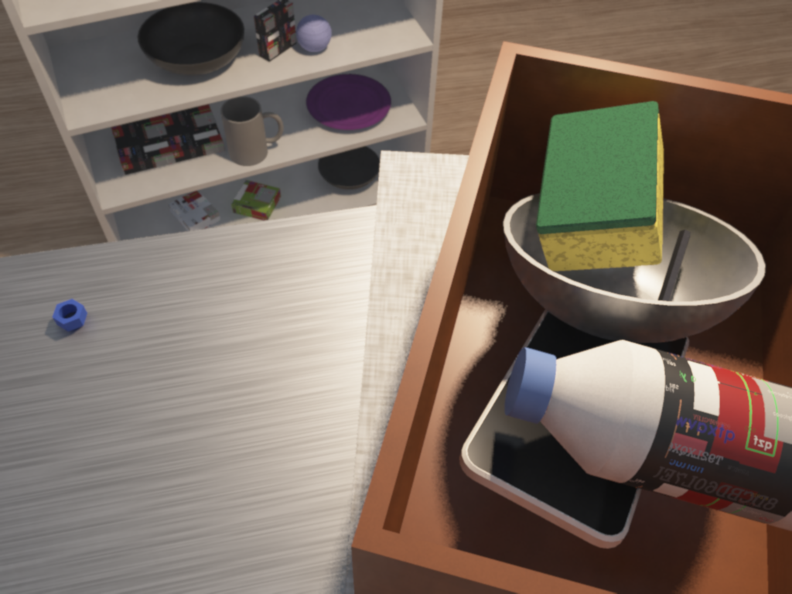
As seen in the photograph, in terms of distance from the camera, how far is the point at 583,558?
1.237 feet

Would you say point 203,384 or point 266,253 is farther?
point 266,253

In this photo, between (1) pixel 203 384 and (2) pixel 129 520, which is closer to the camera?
(2) pixel 129 520

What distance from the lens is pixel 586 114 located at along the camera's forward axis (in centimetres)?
41.7

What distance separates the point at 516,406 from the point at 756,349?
22.2 centimetres

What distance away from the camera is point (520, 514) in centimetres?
38.9

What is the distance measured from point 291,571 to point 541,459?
0.139m

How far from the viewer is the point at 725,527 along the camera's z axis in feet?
1.275

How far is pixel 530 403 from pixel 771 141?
0.786ft

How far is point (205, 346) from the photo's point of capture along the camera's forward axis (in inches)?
17.63

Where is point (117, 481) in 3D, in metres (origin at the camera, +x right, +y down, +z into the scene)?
(-0.148, 0.098, 0.397)

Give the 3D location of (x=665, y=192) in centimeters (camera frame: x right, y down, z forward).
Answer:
(17.1, -6.7, 47.7)

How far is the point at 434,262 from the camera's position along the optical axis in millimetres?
489

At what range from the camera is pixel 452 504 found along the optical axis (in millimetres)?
392

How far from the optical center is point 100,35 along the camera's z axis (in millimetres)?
1389

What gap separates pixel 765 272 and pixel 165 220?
139.1 cm

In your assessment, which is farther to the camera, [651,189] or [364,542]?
[651,189]
